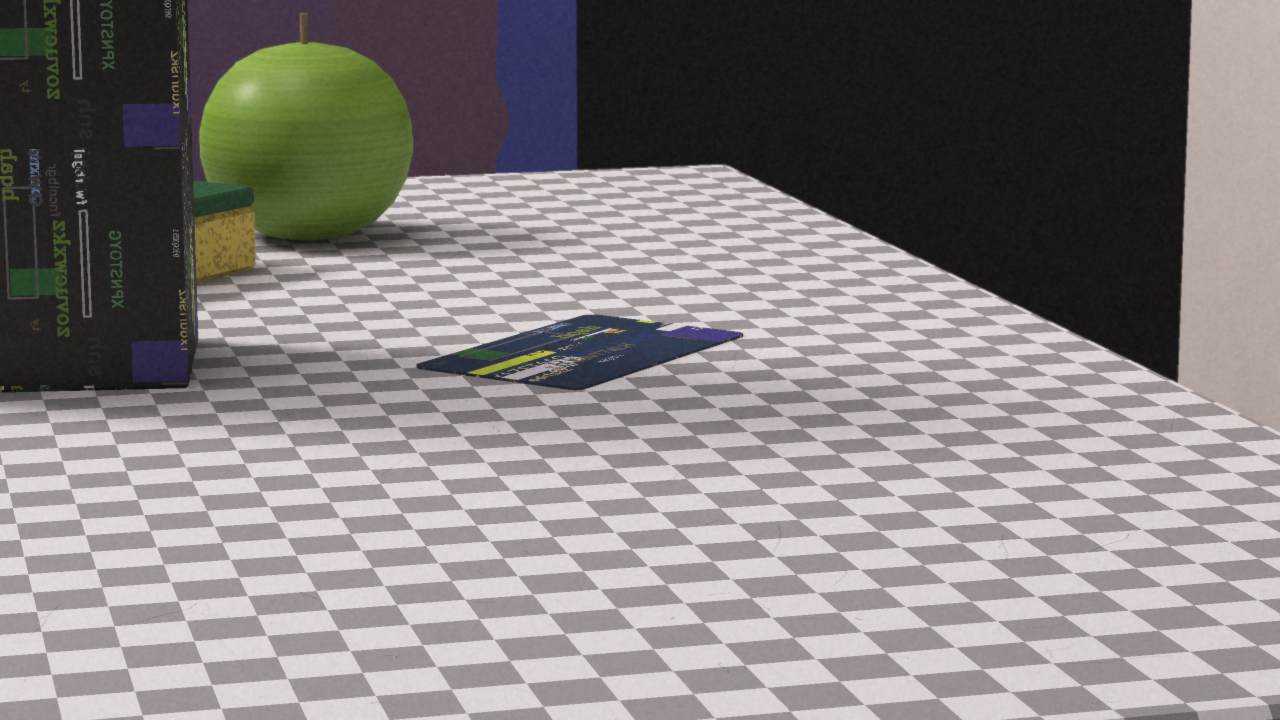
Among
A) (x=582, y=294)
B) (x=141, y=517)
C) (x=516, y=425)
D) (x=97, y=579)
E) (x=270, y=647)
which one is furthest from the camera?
(x=582, y=294)

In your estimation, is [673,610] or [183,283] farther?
[183,283]

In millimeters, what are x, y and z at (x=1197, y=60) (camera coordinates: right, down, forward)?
(229, -123, 1224)

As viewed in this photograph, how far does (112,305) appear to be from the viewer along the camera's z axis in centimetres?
76.8

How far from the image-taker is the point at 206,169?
988 mm

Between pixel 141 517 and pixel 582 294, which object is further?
pixel 582 294

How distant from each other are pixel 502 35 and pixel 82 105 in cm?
69.9

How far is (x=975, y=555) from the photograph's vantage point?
0.617m

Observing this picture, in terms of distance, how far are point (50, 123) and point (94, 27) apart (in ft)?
0.089

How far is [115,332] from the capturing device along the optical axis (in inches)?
30.30

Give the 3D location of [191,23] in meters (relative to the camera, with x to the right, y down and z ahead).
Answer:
(-0.212, -0.159, 1.406)

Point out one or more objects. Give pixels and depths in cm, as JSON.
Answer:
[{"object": "card", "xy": [580, 351], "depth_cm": 81.7}]

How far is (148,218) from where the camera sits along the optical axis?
0.764 metres

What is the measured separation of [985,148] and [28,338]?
142.44 inches

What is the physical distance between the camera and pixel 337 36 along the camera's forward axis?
1.425 metres

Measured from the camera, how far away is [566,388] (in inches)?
30.43

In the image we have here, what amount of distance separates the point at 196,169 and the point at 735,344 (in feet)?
2.109

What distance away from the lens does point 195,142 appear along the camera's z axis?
1.418 meters
